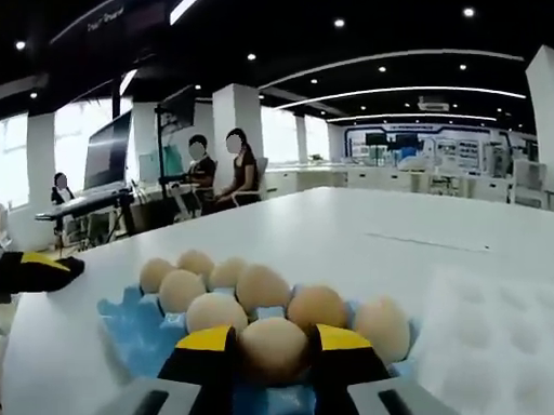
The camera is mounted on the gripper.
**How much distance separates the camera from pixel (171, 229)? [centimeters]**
Looks like 55.1 cm.

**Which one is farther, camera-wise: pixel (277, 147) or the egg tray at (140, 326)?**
It would be pixel (277, 147).

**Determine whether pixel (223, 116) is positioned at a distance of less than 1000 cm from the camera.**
yes

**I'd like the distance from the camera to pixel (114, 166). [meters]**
Its depth is about 0.570 m.

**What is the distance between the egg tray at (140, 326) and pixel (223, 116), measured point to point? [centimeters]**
That's roughly 488.0 cm.

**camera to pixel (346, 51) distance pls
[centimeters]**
Around 312.3 cm.

